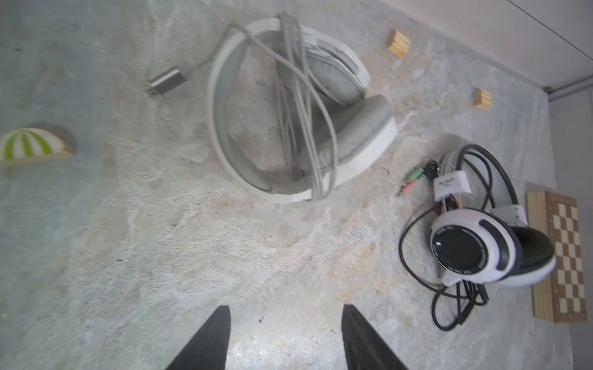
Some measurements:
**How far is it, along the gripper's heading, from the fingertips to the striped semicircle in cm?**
13.0 centimetres

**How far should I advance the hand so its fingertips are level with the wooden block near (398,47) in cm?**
35.8 centimetres

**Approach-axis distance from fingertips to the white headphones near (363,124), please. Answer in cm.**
14.7 centimetres

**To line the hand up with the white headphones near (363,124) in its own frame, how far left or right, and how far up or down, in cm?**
7.7 centimetres right / 5.7 centimetres up

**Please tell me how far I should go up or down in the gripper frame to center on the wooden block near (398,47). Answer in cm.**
14.3 centimetres up

